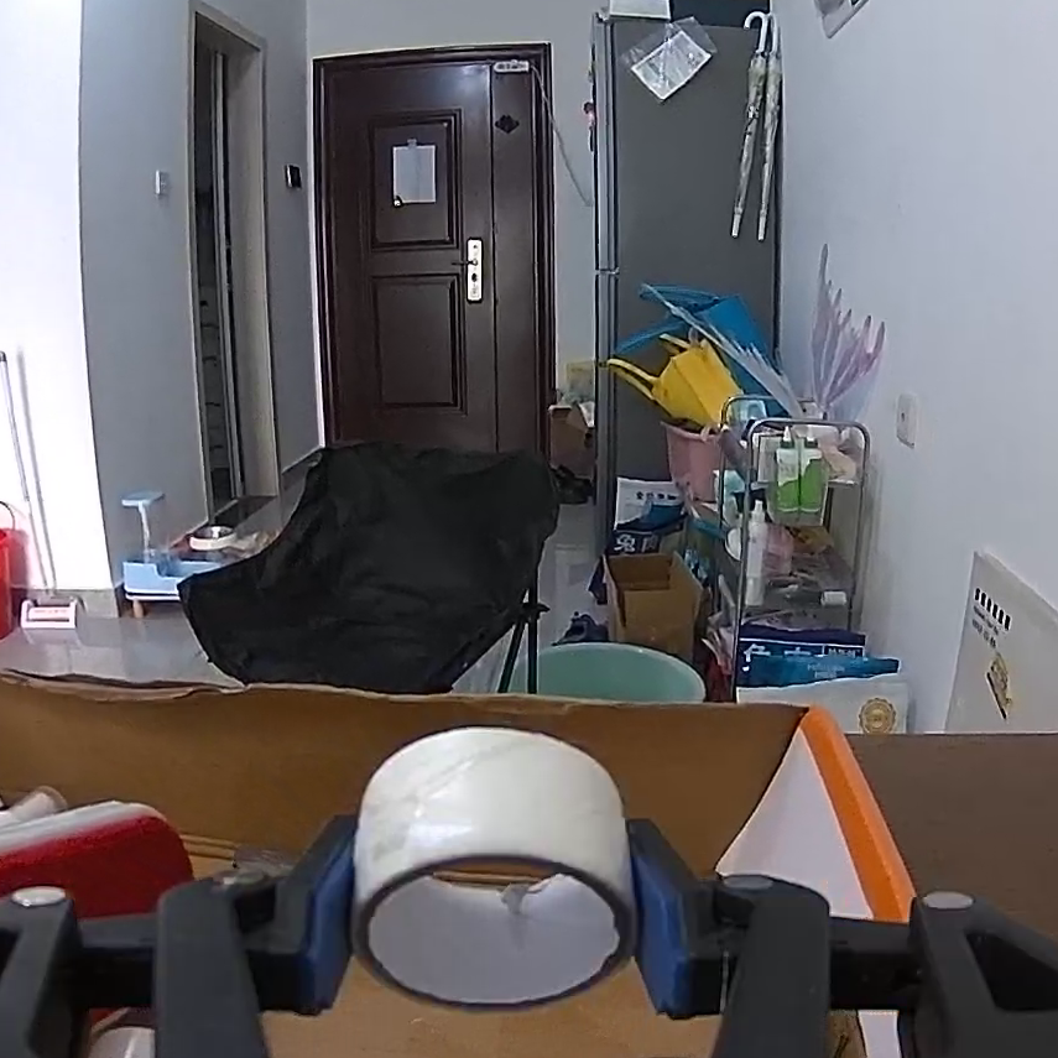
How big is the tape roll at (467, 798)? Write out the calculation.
Physical size: about 3.7 cm
Edges: (354, 868), (630, 868)
Apparent size = 630 - 354 = 276 px
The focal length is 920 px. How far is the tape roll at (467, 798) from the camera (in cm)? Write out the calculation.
Depth = focal length * physical size / apparent size = 920 * 3.7 / 276 = 12.3 cm
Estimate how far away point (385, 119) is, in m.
4.11
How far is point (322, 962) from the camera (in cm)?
9.8
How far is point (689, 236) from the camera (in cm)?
261.5
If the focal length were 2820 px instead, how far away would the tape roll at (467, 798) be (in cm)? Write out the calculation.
Depth = focal length * physical size / apparent size = 2820 * 3.7 / 276 = 37.8 cm
